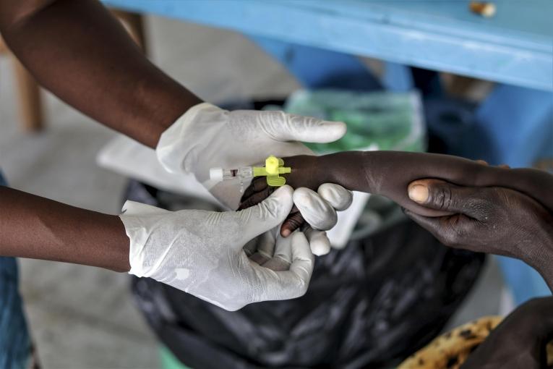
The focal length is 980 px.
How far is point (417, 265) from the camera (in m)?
0.967
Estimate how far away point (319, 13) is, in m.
0.878
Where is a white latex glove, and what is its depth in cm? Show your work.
Position in the image: (247, 149)
Edge pixels: (166, 130), (350, 192)
Size in the image = sqrt((350 - 166)^2 + (192 - 130)^2) = 194 px
Real size ≈ 15.6 cm
Depth = focal length * real size / size in the image = 980 * 15.6 / 194 = 78.8 cm
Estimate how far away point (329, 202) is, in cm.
72.6
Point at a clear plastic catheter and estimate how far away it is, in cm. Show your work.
Position in the image: (254, 171)
Edge pixels: (209, 175), (291, 170)
Size in the image = sqrt((291 - 209)^2 + (175 - 170)^2) = 82 px
Real size ≈ 6.3 cm
Depth = focal length * real size / size in the image = 980 * 6.3 / 82 = 75.3 cm
